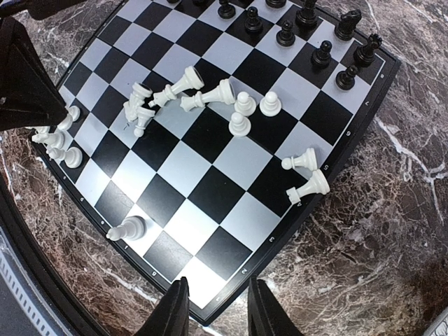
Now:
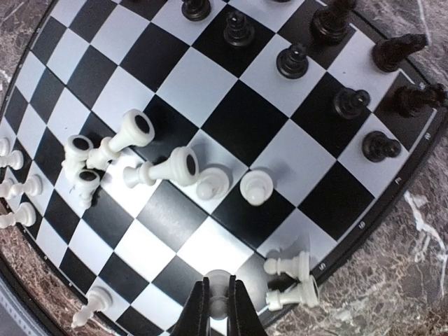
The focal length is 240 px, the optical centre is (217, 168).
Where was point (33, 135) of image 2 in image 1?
[93, 93]
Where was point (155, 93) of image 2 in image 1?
[201, 57]
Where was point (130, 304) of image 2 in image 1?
[163, 229]
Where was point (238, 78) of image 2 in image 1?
[254, 47]
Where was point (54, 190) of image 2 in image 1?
[108, 131]
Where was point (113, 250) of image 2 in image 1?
[156, 172]
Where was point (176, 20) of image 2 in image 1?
[214, 18]
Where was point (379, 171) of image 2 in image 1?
[351, 97]
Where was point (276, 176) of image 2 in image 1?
[283, 101]
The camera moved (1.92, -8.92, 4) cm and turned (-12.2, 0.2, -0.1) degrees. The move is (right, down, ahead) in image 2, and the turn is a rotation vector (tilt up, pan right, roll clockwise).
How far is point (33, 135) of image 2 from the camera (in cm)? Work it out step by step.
Same point in image 1: (93, 93)
Lens distortion: too large to triangulate
Depth by eye ~ 14.3 cm
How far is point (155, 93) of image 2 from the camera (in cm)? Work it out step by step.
Same point in image 1: (201, 57)
Lens distortion: too large to triangulate
Depth by eye ~ 12.1 cm
